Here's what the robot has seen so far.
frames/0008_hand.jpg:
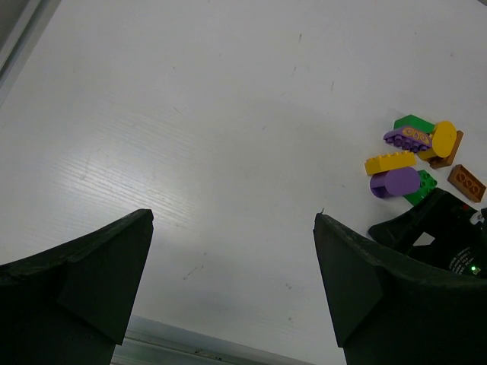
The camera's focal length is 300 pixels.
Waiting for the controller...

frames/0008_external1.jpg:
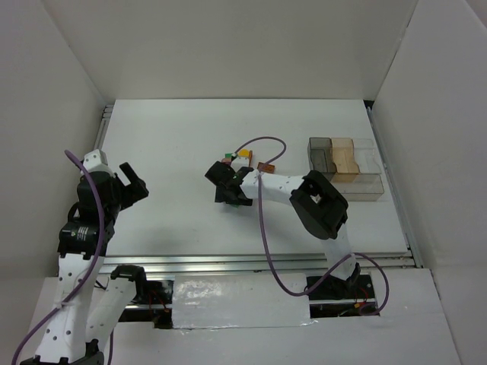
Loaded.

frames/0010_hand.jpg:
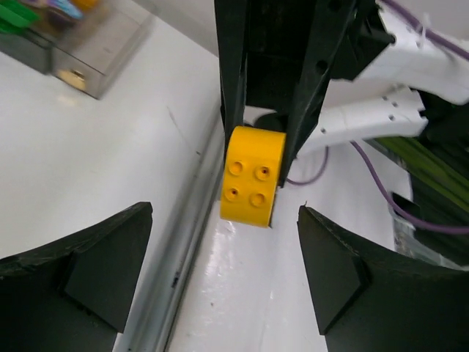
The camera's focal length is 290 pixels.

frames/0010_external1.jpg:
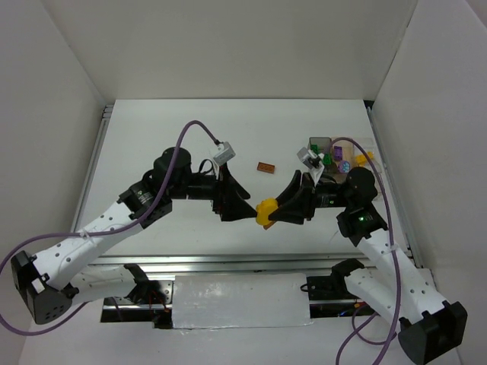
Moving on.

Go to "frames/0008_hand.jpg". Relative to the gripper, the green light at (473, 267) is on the right.
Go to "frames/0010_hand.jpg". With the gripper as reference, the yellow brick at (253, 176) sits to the right.
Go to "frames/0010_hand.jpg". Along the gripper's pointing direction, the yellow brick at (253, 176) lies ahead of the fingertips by 2.8 centimetres.
